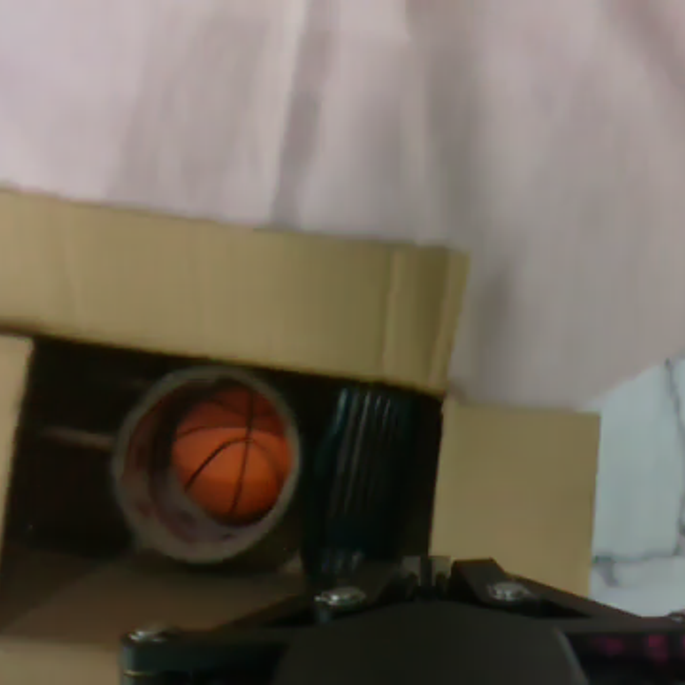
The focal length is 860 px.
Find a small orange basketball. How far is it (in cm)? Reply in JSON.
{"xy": [231, 438], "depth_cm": 38.9}
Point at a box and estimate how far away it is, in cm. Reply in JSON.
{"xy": [23, 273], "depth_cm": 29.2}
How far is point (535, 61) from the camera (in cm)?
45.2
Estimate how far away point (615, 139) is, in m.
0.452
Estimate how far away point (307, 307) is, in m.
0.293
